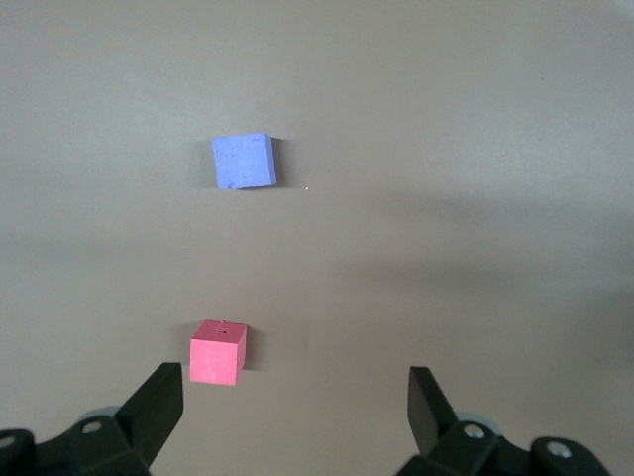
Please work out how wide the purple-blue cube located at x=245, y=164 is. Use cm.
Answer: The purple-blue cube located at x=245, y=164: about 6.4 cm.
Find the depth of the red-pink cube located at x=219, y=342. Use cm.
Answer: Maybe 48.3 cm.
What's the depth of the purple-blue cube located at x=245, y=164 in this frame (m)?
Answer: I'd estimate 0.439 m.
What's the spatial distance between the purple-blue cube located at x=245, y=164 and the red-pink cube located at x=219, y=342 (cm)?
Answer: Somewhere around 22.4 cm.
